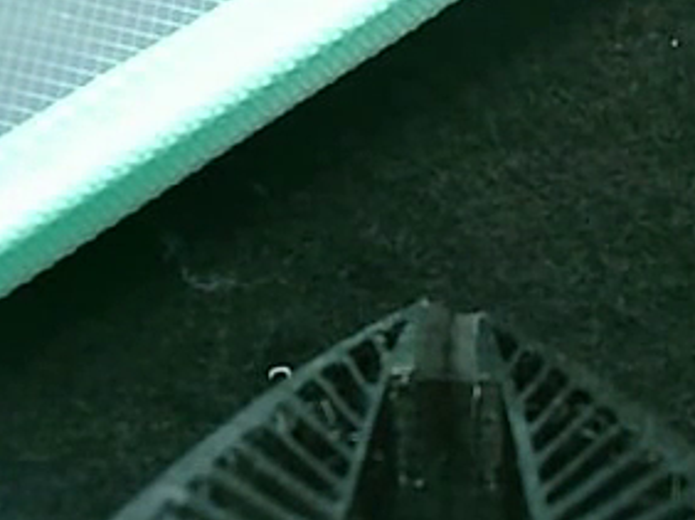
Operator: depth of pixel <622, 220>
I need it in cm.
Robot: I'd say 16.8 centimetres.
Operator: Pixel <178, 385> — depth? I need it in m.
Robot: That's 0.175 metres.
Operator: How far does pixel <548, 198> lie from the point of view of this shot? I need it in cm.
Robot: That's 16.9 centimetres.
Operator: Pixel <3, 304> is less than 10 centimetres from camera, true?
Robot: No.
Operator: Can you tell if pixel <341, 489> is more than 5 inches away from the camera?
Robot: No.
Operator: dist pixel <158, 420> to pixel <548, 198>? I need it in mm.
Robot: About 67 millimetres, straight-line.
